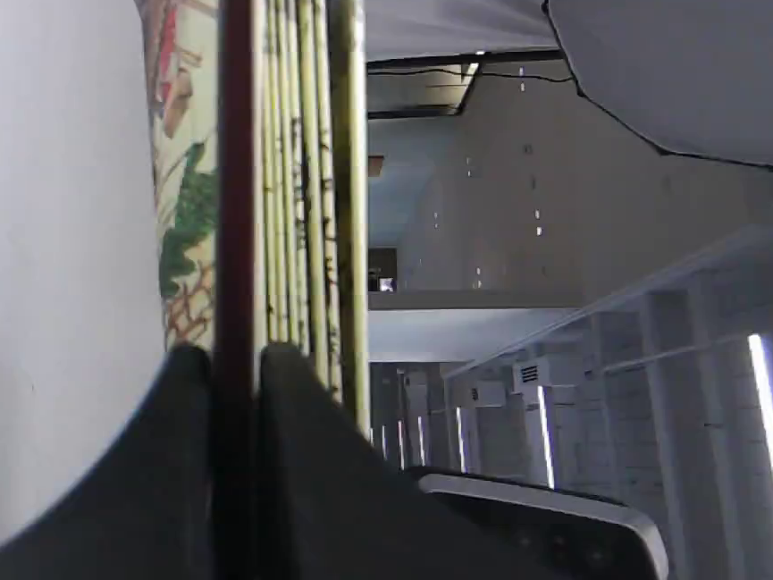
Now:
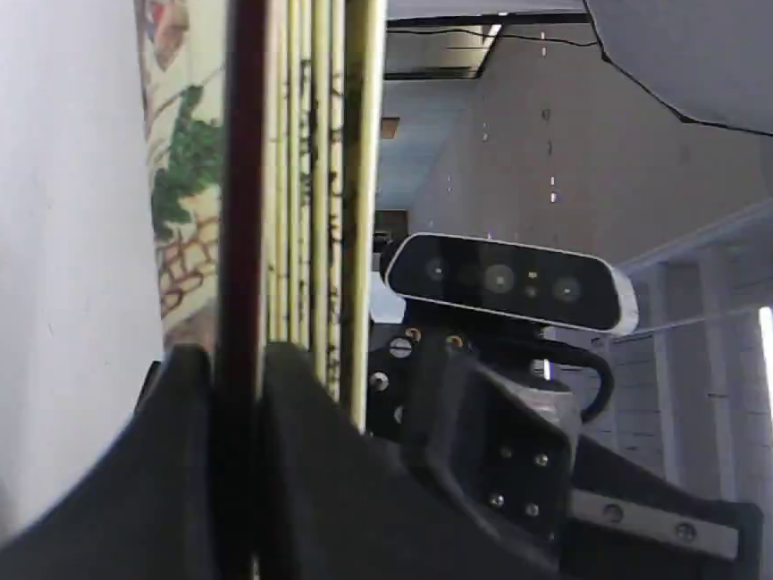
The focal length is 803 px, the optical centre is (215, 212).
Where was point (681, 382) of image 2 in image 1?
[676, 413]
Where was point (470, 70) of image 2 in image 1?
[451, 107]
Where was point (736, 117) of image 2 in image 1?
[713, 148]
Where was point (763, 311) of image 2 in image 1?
[752, 338]
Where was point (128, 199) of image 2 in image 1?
[112, 253]
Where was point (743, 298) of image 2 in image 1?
[732, 326]
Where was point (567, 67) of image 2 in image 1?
[545, 102]
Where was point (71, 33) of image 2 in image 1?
[51, 94]
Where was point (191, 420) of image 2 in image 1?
on the gripper
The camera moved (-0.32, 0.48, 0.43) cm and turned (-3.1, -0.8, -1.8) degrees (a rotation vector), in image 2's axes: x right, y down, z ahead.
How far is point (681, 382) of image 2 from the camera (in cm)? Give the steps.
In image 1: (676, 413)
Lens distortion: small
Corrected for the turn = (676, 413) rotated by (3.1, 0.8, 1.8) degrees = (679, 383)
Parallax in x = 679 - 681 = -2 px, too small to triangulate
Depth: about 433.4 cm
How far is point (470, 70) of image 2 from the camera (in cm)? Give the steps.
In image 1: (451, 107)
Lens distortion: small
Corrected for the turn = (451, 107) rotated by (3.1, 0.8, 1.8) degrees = (469, 70)
Parallax in x = 469 - 470 = -1 px, too small to triangulate
Depth: about 623.0 cm
